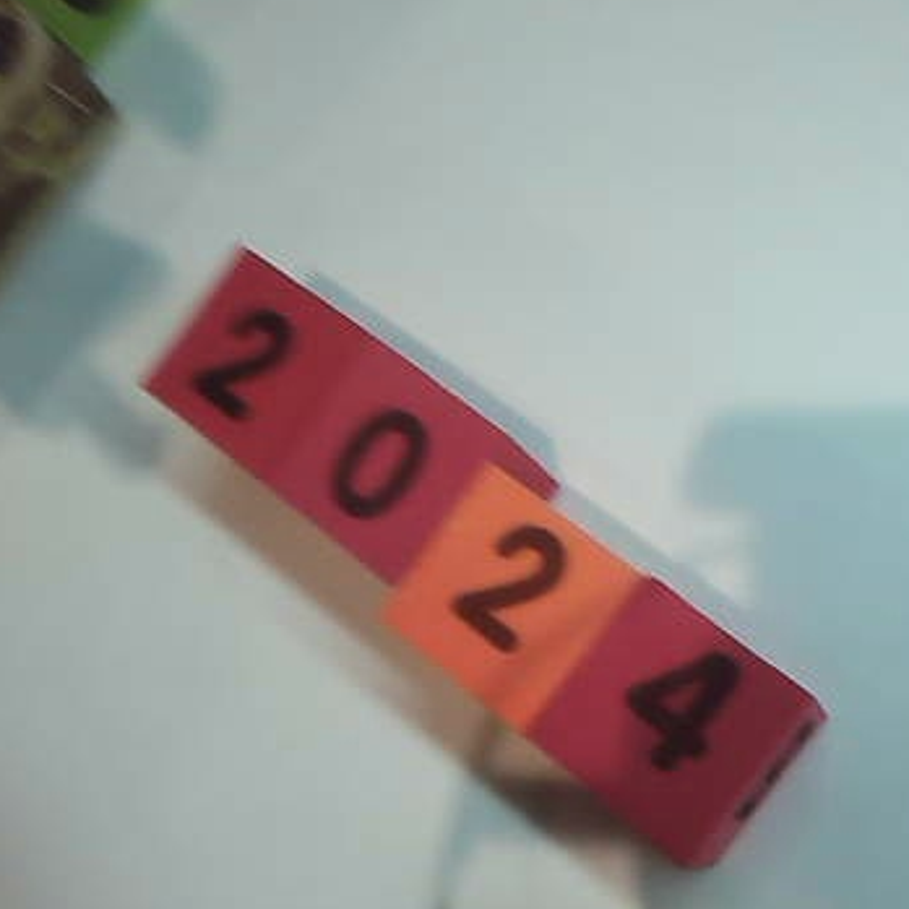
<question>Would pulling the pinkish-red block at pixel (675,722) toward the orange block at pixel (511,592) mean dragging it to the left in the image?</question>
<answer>yes</answer>
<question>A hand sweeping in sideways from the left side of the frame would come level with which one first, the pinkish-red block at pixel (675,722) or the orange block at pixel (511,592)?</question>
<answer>the orange block</answer>
